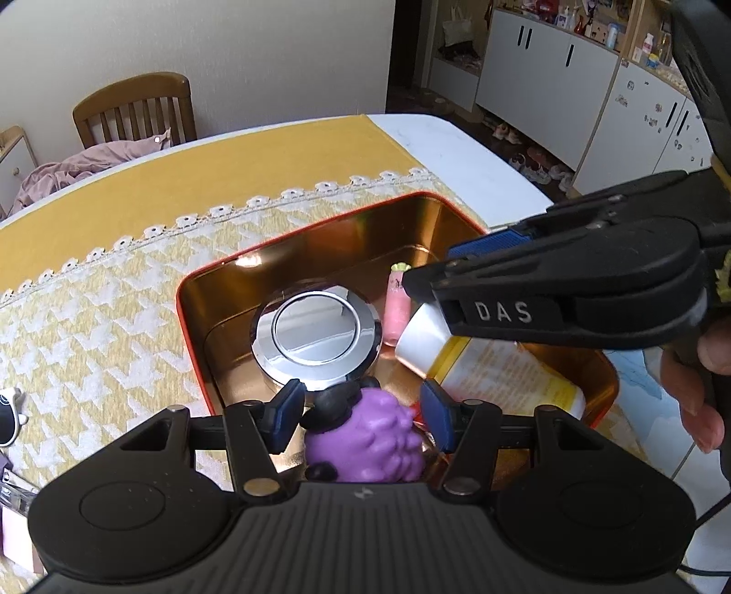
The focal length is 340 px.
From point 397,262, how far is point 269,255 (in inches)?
3.63

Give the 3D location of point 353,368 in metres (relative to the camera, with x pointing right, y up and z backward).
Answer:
(-0.005, -0.033, -0.177)

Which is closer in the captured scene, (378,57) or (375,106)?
(378,57)

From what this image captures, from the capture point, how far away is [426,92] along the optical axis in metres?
2.45

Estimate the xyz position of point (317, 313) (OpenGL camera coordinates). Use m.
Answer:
(-0.026, -0.005, -0.196)

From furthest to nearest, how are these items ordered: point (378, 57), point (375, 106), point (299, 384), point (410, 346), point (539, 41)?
point (539, 41) > point (375, 106) > point (378, 57) > point (410, 346) > point (299, 384)

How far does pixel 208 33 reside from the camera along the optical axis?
69.5 centimetres

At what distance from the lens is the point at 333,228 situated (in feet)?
0.69

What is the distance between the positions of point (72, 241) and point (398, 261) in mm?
348

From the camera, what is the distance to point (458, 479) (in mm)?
61

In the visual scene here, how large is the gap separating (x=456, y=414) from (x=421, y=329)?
7.3 cm

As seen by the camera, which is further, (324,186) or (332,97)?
(332,97)

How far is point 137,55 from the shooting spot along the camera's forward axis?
24.90 inches

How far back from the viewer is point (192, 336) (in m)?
0.16

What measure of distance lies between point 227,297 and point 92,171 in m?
0.87

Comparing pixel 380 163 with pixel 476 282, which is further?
pixel 380 163

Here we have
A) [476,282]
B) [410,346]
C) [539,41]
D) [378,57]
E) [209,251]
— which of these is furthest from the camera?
[539,41]

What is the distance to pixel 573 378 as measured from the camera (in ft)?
0.55

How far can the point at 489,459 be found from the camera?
69 millimetres

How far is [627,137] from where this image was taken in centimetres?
120.2

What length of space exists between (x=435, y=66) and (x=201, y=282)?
3036 millimetres

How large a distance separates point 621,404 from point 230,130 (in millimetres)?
1215

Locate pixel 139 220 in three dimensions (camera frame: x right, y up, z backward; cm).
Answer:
(-23.0, 8.7, -29.0)
